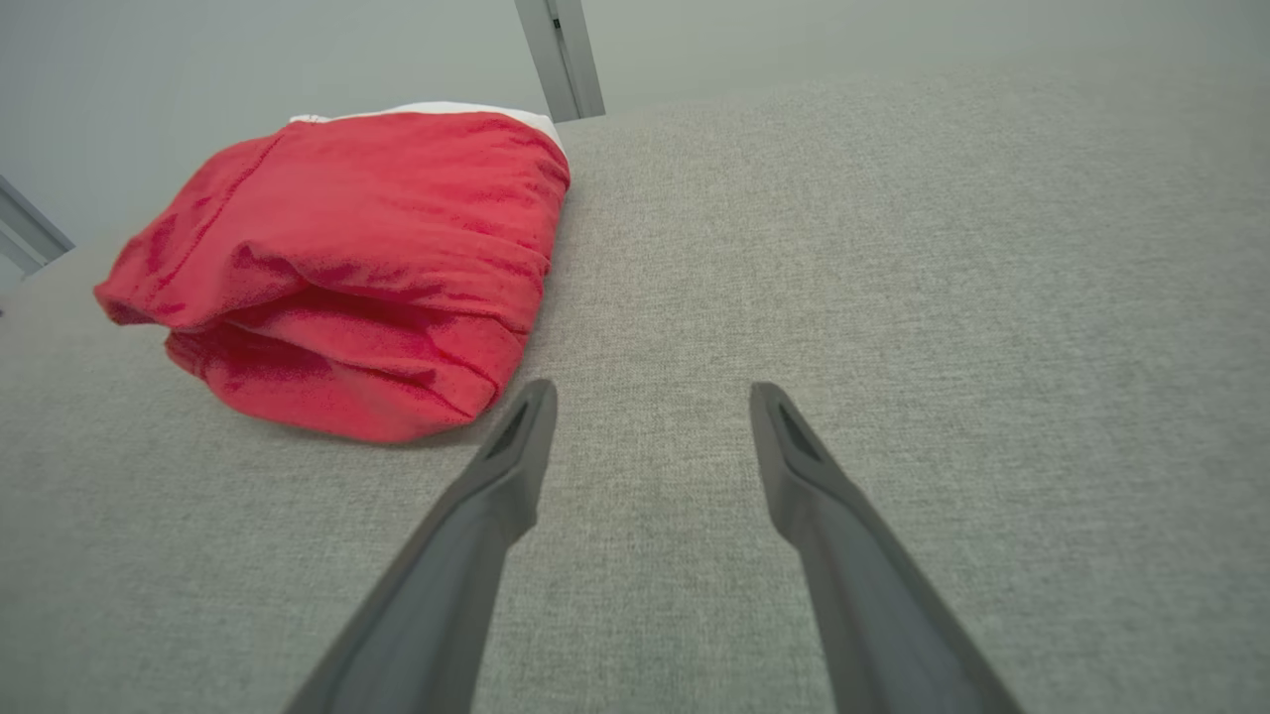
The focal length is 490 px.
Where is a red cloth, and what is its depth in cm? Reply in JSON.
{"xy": [337, 266], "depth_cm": 15.5}
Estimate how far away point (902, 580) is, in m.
0.062
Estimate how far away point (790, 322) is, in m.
0.175
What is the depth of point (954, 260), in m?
0.181
